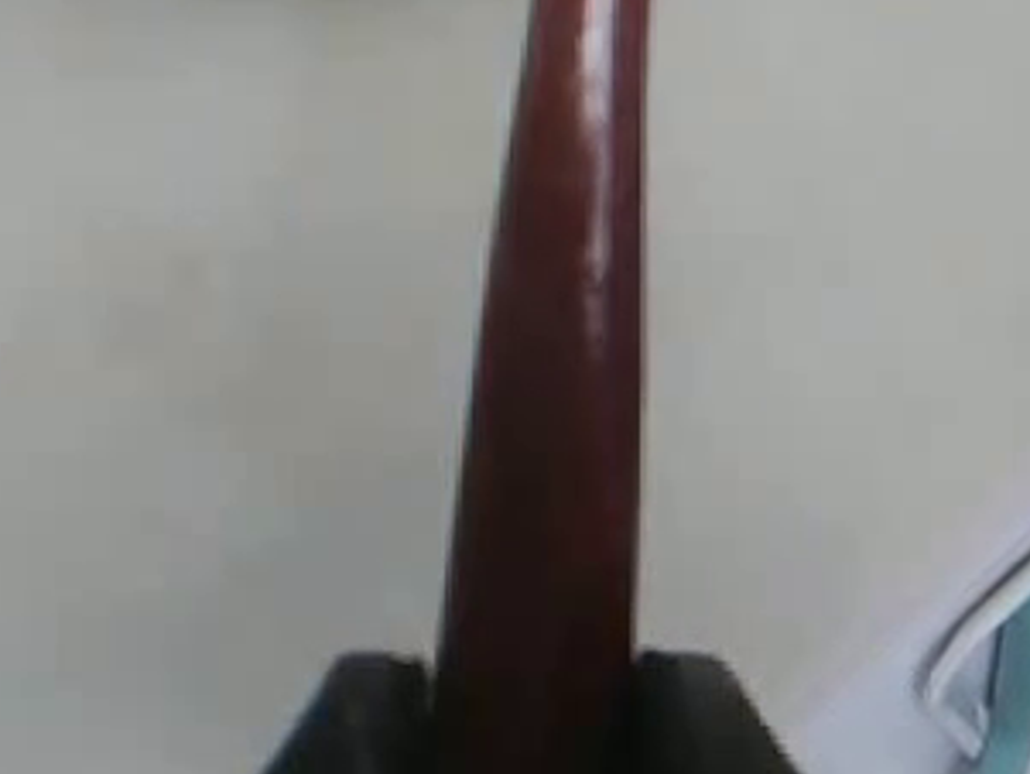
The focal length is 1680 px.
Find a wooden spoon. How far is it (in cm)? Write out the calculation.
Location: (542, 553)
Edges: (482, 324), (643, 337)
Size in pixels = √((643 − 482)² + (337 − 324)²) = 162 px
Actual size ≈ 1.1 cm
Depth = focal length × actual size / size in pixels = 1680 × 1.1 / 162 = 11.4 cm
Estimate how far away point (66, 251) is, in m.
0.217
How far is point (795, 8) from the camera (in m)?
0.278
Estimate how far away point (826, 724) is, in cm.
50.5
